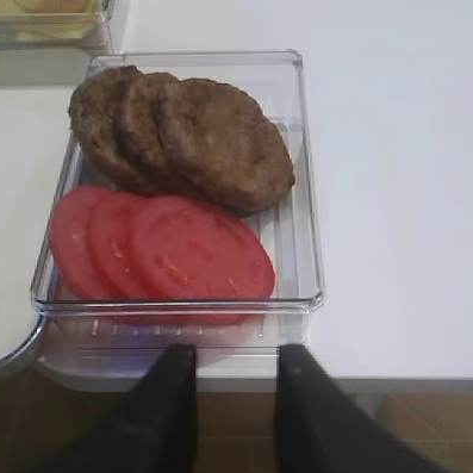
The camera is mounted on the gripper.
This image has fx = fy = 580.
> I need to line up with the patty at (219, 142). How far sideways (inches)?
0.3 inches to the left
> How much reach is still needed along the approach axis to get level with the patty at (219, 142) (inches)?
8.6 inches
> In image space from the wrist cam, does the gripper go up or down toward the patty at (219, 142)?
up
